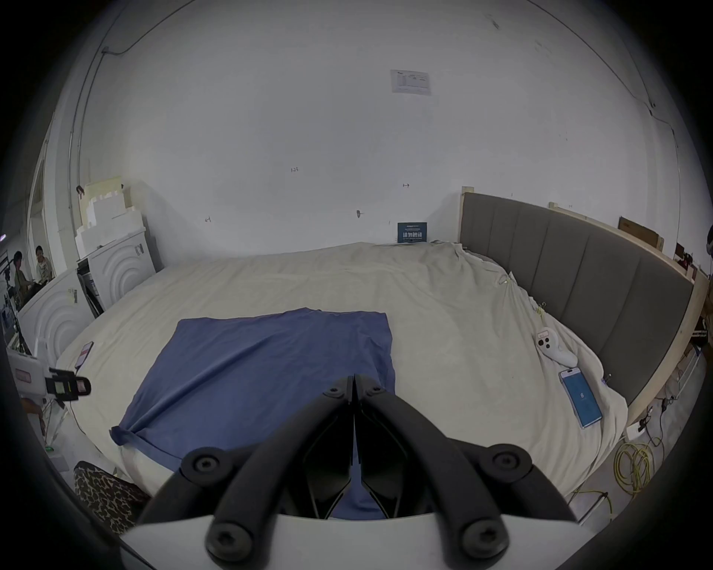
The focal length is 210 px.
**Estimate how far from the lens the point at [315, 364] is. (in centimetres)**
Its depth is about 41.0 centimetres.

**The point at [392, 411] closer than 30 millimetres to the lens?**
No.

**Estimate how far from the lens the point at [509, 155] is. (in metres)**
About 0.935 metres from the camera.

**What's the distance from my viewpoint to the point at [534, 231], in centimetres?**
Estimated at 49.7 centimetres.

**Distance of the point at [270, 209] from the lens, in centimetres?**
Looks like 110.8 centimetres.

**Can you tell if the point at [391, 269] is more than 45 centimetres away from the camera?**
Yes.

